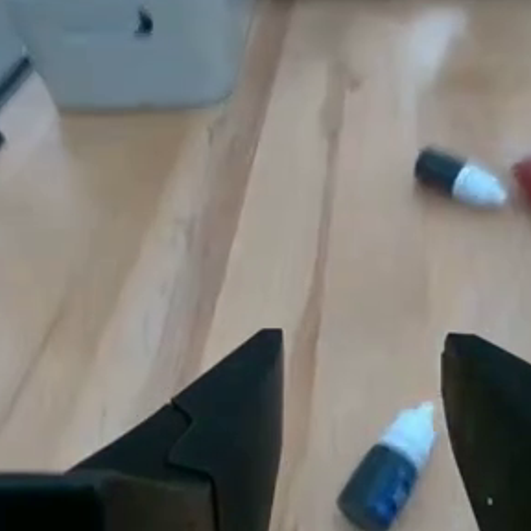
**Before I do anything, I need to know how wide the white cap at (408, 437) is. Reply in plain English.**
I'd estimate 1.5 cm.

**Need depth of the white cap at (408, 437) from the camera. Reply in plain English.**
20.2 cm from the camera.

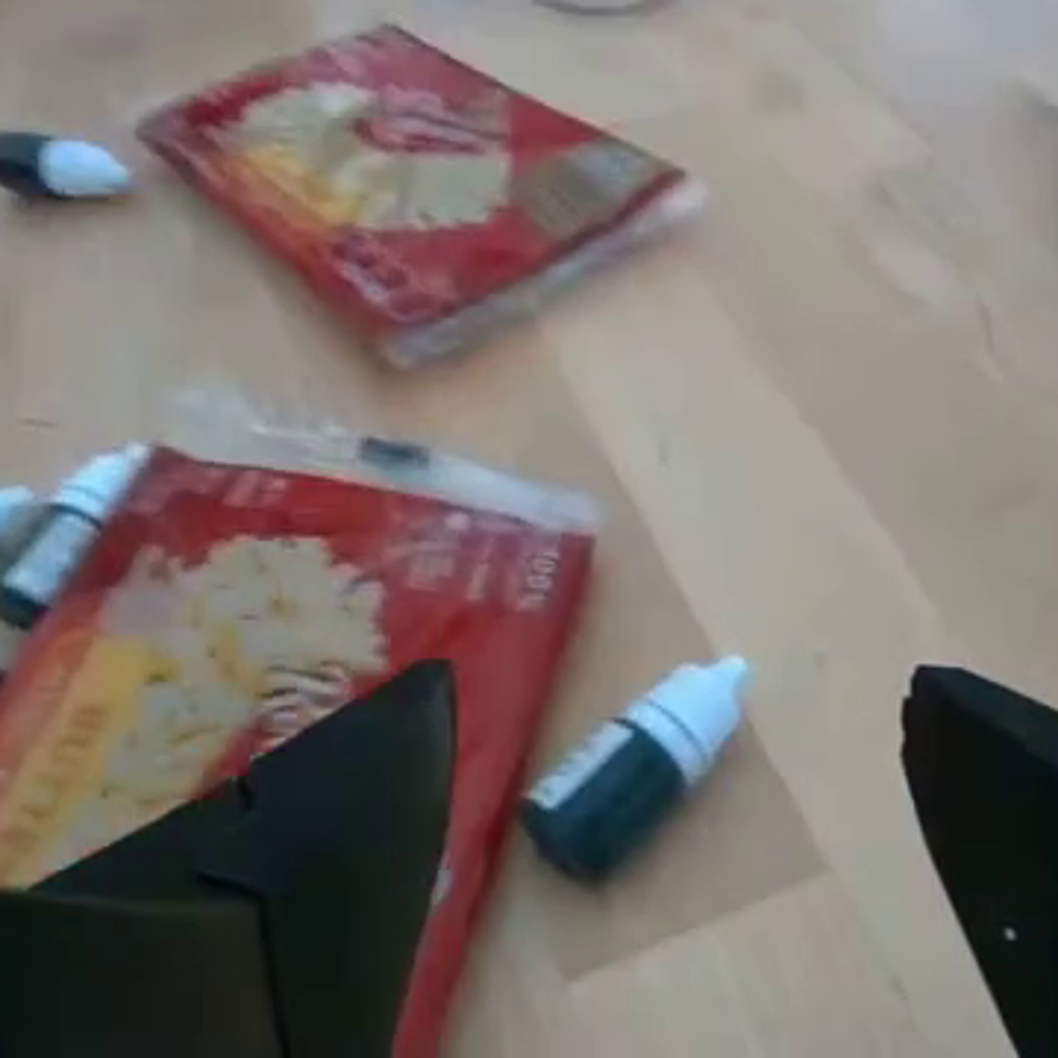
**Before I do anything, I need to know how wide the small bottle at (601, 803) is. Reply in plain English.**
I'd estimate 1.7 cm.

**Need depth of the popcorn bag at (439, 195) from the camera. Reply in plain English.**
27.0 cm from the camera.

